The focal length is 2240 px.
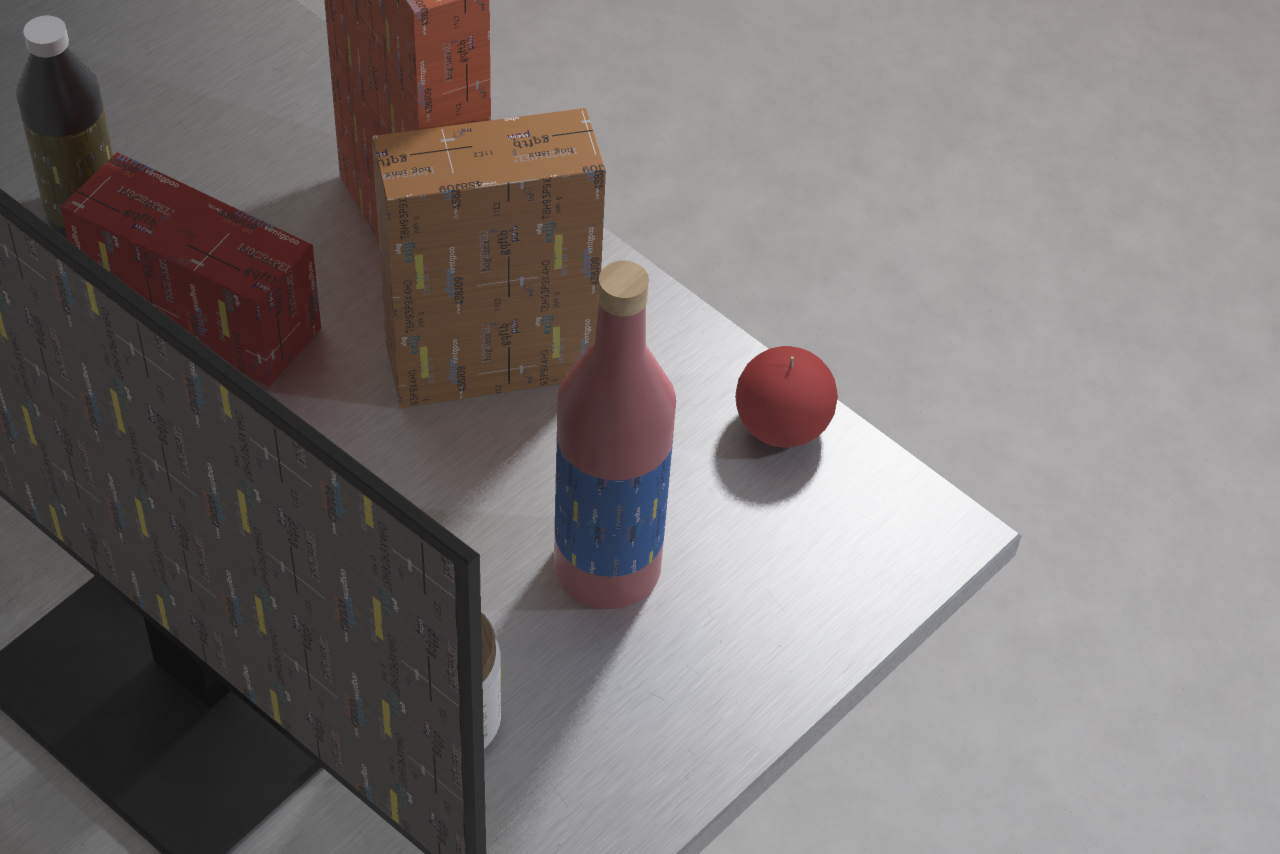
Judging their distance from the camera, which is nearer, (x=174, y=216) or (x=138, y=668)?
(x=138, y=668)

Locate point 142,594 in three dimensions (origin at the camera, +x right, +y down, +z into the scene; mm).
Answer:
(-311, 105, 1402)

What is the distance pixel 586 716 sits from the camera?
4.934 ft

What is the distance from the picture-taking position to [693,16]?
3056 mm

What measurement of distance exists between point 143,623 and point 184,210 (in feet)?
1.036

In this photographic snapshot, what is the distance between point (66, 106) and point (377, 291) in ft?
0.880

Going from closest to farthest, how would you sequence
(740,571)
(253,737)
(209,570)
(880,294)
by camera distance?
1. (209,570)
2. (253,737)
3. (740,571)
4. (880,294)

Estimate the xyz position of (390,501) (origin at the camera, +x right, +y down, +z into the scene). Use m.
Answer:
(-0.119, 0.035, 1.066)

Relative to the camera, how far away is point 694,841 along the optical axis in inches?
57.17

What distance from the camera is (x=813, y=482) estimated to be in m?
1.633

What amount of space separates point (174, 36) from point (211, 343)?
36.1 centimetres

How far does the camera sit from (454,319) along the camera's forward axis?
1.593m

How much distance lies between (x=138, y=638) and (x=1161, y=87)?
1.917 metres

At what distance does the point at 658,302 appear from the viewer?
1.734 meters

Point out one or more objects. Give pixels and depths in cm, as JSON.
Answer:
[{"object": "bottle", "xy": [613, 453], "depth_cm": 141.7}]

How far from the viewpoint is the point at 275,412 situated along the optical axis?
1.096 meters

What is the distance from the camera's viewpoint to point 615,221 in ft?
9.233

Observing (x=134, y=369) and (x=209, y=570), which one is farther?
(x=209, y=570)
